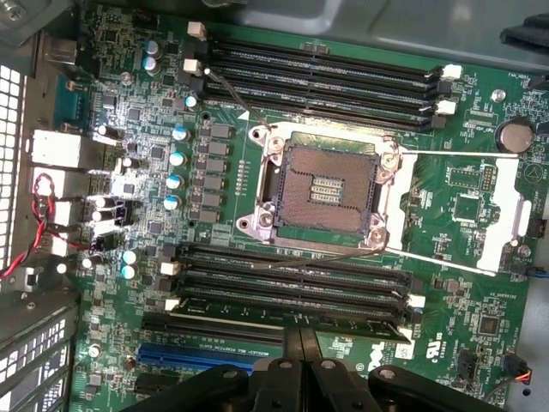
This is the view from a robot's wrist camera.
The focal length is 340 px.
How far does the camera sit from the motherboard seen at (x=463, y=197) (cm)? Digits only. 22
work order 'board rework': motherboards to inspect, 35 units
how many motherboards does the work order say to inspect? the work order says to inspect 35 units.
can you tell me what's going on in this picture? a black gripper is reaching in over a green computer motherboard with its processor socket open and its metal frame swung to the right.
what is distance of pixel (x=371, y=152) to the camera
Give it in cm. Digits only. 21
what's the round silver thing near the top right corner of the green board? a coin cell battery
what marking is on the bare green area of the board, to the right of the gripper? a white ul-style logo
